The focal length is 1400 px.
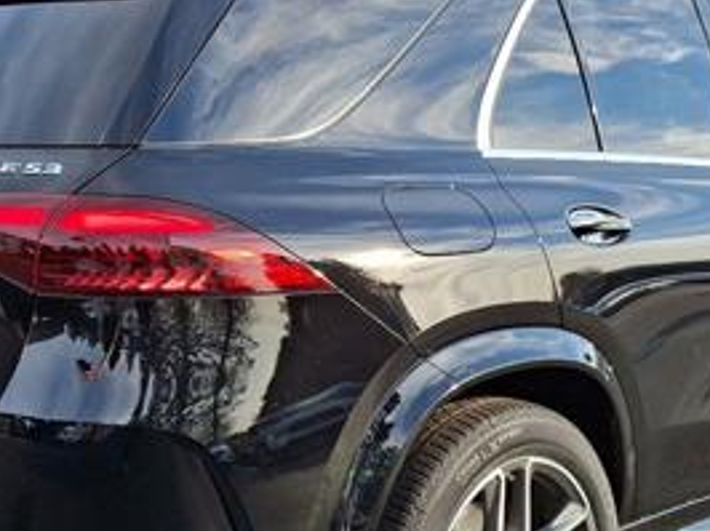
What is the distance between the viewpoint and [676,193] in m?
3.49

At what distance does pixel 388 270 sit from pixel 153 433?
57 cm

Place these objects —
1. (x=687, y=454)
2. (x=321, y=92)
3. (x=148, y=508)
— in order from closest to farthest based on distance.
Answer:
(x=148, y=508) < (x=321, y=92) < (x=687, y=454)

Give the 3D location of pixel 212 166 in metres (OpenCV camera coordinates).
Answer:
(-0.26, -0.18, 2.58)

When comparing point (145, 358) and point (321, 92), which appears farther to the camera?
point (321, 92)

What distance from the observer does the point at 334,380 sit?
8.42ft

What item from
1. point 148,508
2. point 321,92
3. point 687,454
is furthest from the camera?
point 687,454

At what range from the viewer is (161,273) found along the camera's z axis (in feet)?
7.96

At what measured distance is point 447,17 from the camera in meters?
3.13

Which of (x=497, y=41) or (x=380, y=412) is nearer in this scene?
(x=380, y=412)

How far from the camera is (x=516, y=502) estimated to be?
2.97 meters

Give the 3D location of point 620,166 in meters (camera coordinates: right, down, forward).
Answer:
(0.64, -0.24, 3.40)

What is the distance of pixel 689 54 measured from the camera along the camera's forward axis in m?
3.85

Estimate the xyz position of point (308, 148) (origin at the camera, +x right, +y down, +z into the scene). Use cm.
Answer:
(-9, -22, 274)

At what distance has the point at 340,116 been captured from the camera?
284 centimetres

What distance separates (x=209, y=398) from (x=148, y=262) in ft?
0.84

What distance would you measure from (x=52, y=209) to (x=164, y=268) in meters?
0.23

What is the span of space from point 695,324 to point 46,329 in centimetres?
170

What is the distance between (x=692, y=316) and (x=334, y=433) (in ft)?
4.06

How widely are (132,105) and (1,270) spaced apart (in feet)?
1.32

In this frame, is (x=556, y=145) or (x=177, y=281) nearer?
(x=177, y=281)

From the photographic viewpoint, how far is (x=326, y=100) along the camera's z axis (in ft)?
9.32

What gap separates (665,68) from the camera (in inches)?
147
